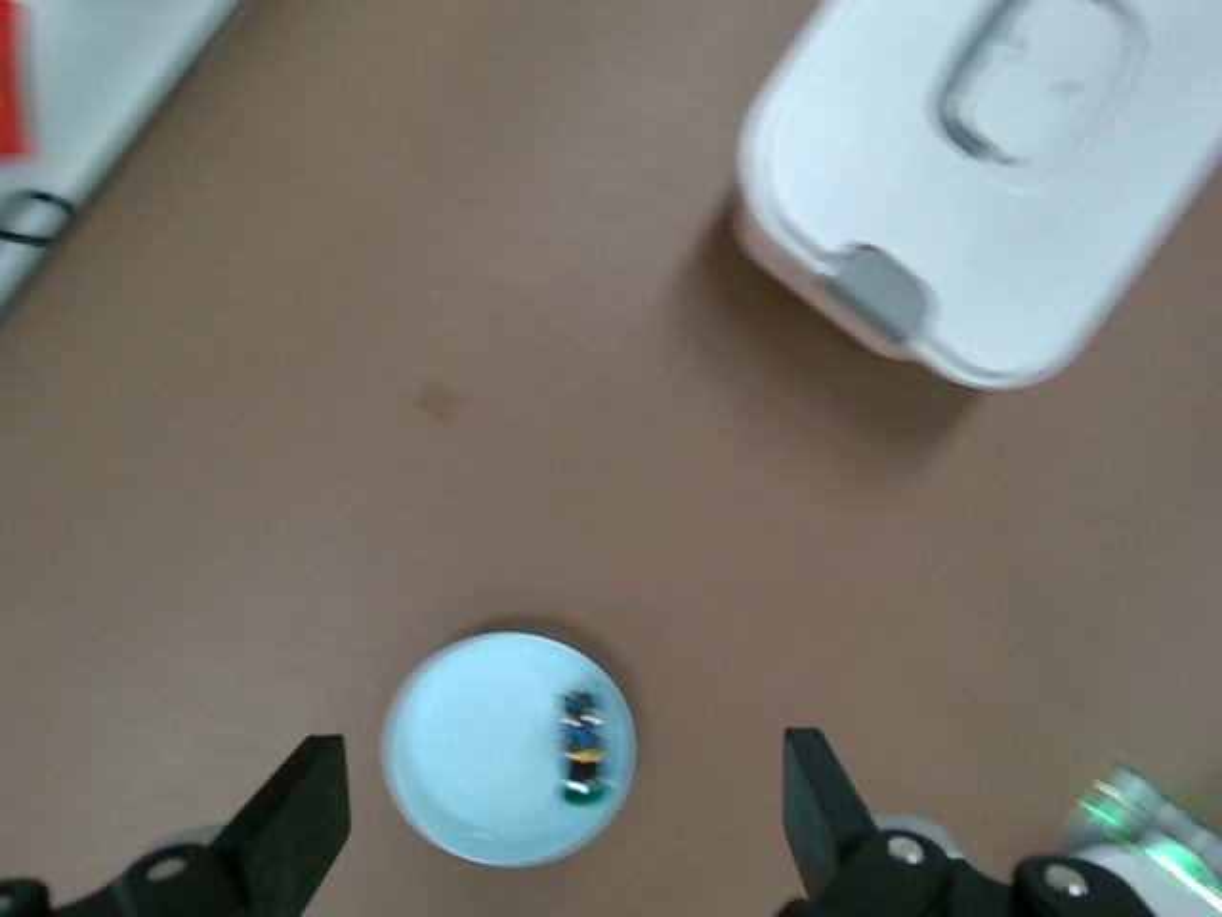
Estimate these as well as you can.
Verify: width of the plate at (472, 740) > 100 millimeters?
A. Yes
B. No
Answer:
A
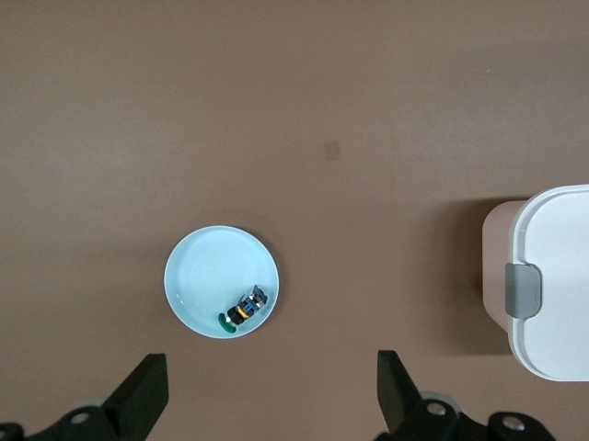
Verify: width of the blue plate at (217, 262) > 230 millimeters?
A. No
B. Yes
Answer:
A
